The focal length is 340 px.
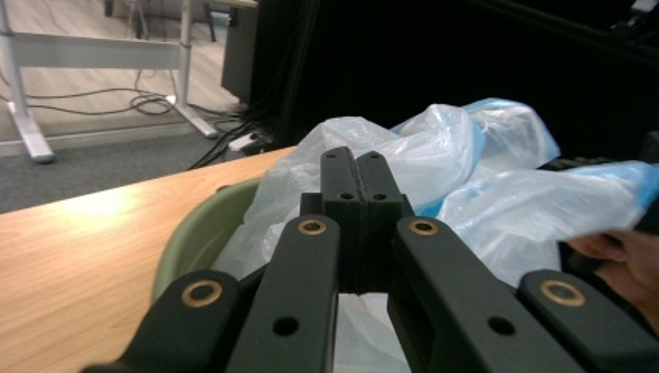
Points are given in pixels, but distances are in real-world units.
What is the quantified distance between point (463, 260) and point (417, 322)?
0.062ft

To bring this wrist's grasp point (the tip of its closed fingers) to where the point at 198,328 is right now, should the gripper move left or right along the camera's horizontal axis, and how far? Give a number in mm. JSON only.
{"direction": "left", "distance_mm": 25}

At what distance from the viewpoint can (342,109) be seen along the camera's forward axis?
1618mm

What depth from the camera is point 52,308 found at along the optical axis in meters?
0.325

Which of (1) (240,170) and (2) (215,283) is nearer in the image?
(2) (215,283)

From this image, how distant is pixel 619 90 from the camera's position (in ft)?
2.963

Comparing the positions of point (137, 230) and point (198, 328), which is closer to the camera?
point (198, 328)

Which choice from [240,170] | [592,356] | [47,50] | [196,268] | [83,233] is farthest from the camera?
[47,50]

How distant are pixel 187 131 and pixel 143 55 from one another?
16.86 inches

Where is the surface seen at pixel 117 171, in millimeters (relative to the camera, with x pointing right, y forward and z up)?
(-913, 1442, 64)

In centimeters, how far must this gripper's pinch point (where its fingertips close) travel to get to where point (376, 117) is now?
145.1

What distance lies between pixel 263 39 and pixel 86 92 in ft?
3.490

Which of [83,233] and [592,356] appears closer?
[592,356]

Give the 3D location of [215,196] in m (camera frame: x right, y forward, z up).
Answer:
(-0.076, 0.225, -0.007)

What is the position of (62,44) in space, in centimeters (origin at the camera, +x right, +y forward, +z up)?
(-116.2, 145.8, 62.0)

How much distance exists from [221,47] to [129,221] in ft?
10.744

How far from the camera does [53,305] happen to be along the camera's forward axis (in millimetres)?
328

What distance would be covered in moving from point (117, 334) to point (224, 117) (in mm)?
1956

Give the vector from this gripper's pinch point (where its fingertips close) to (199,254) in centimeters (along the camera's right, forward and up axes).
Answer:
(-8.8, 10.9, -4.8)

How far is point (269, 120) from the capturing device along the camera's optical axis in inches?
77.12

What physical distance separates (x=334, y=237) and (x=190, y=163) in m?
1.719

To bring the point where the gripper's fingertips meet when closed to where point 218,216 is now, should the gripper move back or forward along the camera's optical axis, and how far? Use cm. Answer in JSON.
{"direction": "forward", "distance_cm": 11.9}

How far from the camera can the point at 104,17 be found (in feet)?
9.618

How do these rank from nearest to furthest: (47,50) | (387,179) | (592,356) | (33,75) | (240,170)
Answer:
(592,356)
(387,179)
(240,170)
(47,50)
(33,75)

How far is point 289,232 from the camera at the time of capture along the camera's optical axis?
0.076 meters

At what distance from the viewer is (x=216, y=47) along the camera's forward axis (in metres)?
3.248

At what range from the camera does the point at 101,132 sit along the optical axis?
5.274 ft
